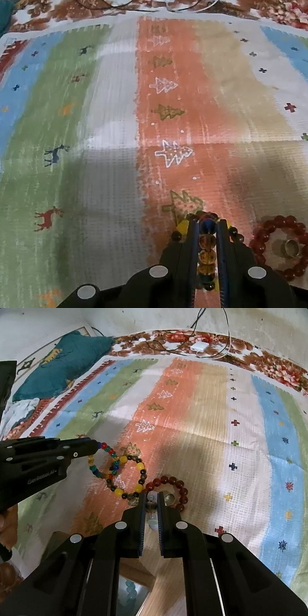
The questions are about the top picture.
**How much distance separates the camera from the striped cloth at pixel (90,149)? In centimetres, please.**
Roughly 27.3 cm from the viewpoint.

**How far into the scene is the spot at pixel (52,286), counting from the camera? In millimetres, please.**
Roughly 177 mm.

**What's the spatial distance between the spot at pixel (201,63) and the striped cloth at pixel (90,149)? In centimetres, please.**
25.2 cm

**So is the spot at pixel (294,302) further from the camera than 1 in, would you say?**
Yes.

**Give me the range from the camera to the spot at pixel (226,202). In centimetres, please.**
It's 22.6 cm away.

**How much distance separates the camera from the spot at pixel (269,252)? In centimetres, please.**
It's 19.0 cm away.

